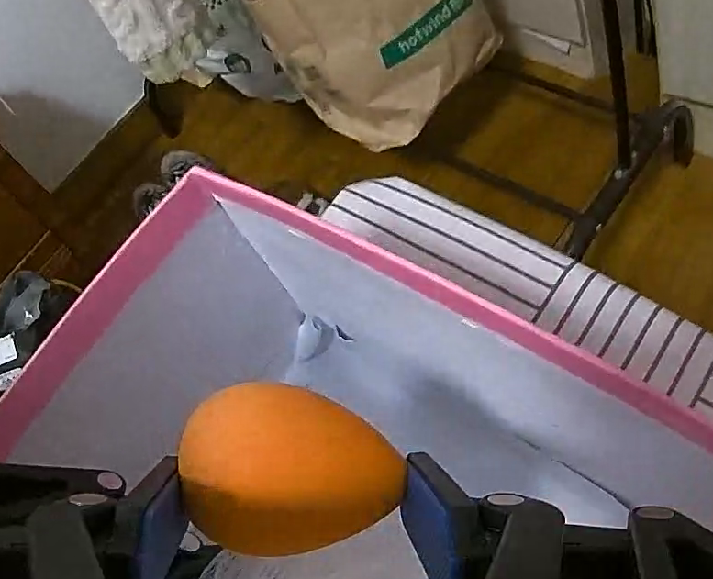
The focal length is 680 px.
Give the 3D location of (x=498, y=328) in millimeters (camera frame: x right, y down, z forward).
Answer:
(32, 8, 151)

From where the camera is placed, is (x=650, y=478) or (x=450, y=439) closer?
(x=650, y=478)

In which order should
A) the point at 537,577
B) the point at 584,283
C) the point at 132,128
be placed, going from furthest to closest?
the point at 132,128 → the point at 584,283 → the point at 537,577

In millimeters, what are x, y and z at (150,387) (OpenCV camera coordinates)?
(-71, 34, 229)

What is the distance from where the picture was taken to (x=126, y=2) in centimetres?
73.3

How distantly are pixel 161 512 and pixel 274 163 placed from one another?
1254mm

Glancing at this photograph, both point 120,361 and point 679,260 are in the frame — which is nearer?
point 120,361

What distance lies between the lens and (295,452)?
0.425 ft

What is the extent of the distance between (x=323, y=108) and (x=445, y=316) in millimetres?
916

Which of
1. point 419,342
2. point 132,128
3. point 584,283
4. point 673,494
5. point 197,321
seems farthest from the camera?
point 132,128

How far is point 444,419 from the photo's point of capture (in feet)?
0.794

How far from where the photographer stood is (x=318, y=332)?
0.890ft

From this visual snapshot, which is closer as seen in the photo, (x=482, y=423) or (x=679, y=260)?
(x=482, y=423)

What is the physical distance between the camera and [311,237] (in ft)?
0.614

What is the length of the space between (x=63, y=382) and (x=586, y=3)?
109.5cm

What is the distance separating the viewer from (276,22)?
886mm

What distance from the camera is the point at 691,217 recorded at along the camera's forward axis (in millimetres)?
953

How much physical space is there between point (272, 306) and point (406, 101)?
77.3 cm

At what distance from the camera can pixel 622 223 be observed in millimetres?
987

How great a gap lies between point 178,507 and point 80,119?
141.5cm

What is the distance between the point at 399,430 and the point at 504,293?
0.069 metres

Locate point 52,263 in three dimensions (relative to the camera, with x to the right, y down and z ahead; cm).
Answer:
(-49.1, -4.5, 103.6)

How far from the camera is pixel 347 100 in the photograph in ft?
3.203
